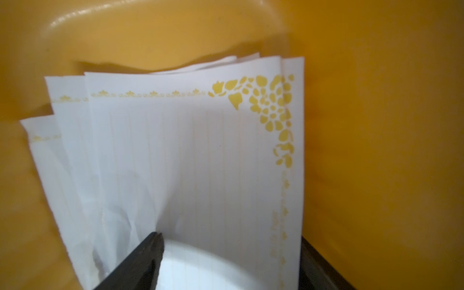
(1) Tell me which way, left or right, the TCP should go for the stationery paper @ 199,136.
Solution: left
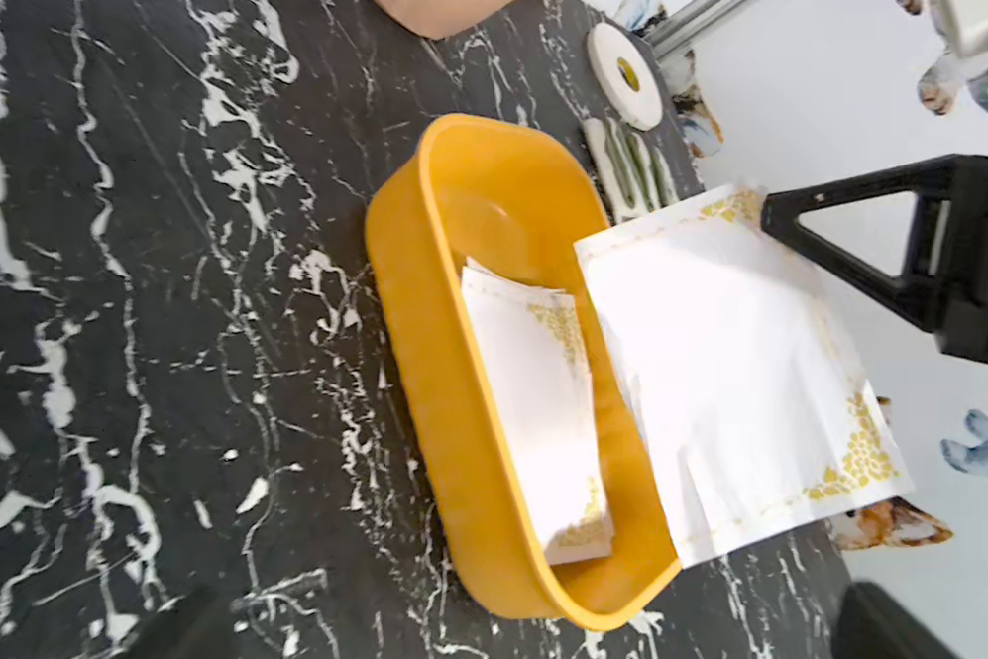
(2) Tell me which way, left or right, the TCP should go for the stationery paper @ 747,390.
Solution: right
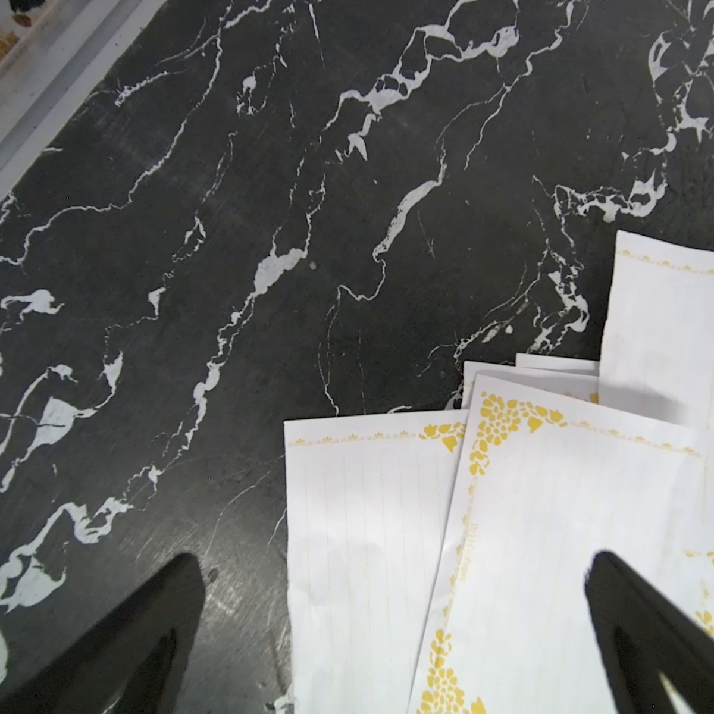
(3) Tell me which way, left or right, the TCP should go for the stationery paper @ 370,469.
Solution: left
